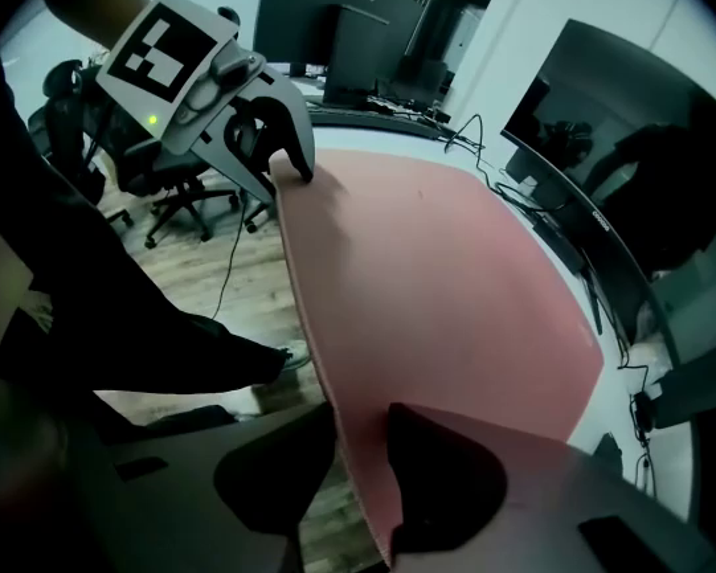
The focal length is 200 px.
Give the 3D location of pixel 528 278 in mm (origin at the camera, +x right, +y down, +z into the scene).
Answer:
(219, -15, 209)

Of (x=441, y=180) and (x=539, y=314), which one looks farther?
(x=441, y=180)

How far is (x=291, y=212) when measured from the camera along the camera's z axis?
178 millimetres

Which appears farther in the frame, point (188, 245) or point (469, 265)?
point (188, 245)

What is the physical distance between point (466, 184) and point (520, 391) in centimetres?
34.8

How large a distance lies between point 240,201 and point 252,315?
3.037ft

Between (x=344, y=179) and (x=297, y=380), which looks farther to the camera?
(x=297, y=380)

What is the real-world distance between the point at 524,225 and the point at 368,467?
45.8 centimetres

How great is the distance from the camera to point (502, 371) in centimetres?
12.8

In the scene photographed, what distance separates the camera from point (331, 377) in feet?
0.350

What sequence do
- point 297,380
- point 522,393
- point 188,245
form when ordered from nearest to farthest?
point 522,393
point 297,380
point 188,245

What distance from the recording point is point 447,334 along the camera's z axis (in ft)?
0.454

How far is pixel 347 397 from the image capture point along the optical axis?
0.102 m

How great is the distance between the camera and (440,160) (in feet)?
1.230

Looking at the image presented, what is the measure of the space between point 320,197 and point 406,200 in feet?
0.337

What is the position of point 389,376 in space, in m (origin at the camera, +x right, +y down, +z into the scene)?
(0.019, 0.055, 0.113)

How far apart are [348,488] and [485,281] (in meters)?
0.878

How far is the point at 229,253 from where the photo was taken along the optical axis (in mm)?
1063

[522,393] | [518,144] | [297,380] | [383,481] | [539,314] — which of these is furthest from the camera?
[297,380]

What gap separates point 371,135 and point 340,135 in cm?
7.4

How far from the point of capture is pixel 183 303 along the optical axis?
847 millimetres

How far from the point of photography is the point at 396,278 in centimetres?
15.8

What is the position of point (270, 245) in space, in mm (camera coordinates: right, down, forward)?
(-525, -252, 1154)
